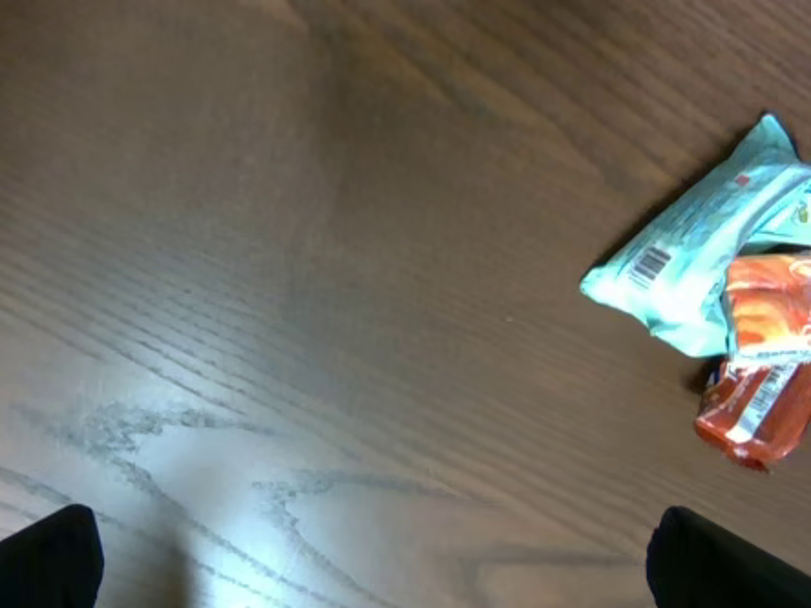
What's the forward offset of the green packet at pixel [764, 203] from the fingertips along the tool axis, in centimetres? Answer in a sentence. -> Along the tool axis, the green packet at pixel [764, 203] sits beyond the tool tip by 19.1cm.
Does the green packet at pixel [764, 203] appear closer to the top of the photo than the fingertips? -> Yes.
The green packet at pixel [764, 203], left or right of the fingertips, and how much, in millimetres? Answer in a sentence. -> The horizontal offset in the image from the tool tip to the green packet at pixel [764, 203] is 175mm right.
